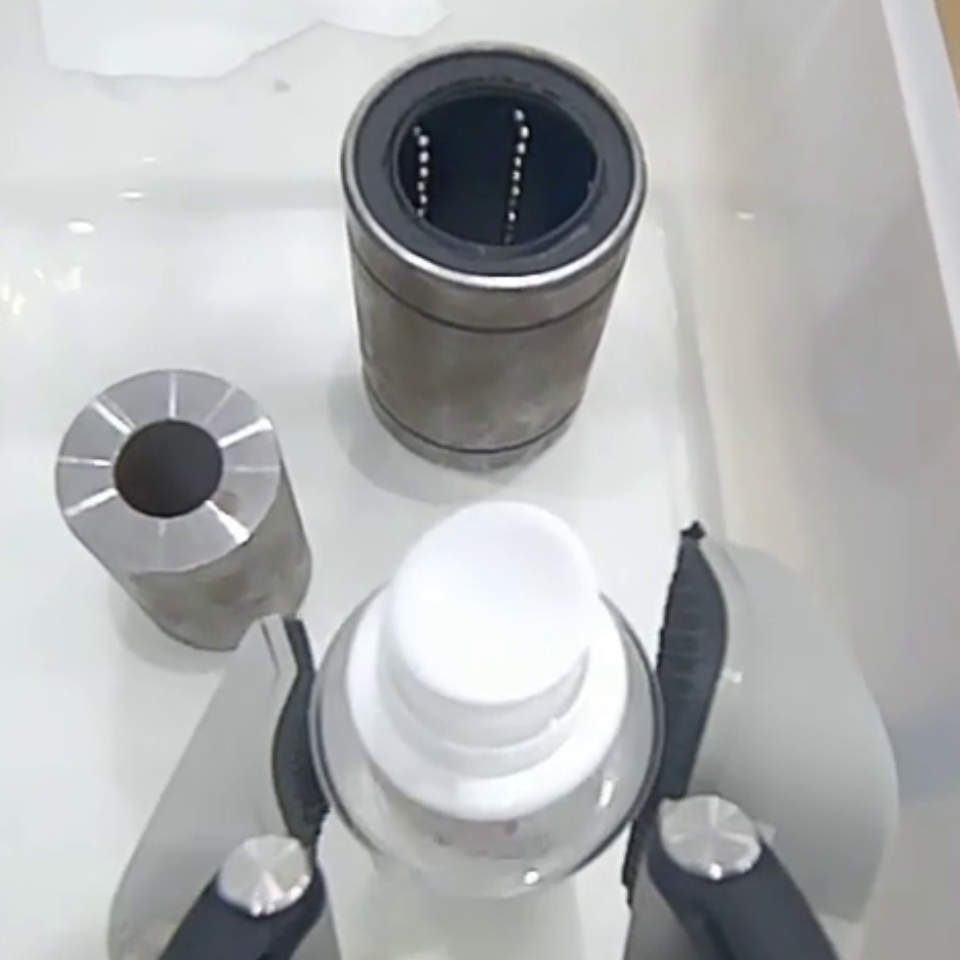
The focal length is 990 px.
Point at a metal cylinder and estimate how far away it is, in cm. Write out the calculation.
Pixel: (495, 177)
Edges: (478, 47), (524, 457)
Span in pixels = √((524 - 478)² + (457 - 47)²) = 413 px
Real span ≈ 7.8 cm
Depth = focal length × real span / span in pixels = 990 × 7.8 / 413 = 18.7 cm
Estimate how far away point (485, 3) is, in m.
0.194
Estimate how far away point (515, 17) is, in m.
0.198
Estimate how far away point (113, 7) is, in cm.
18.8
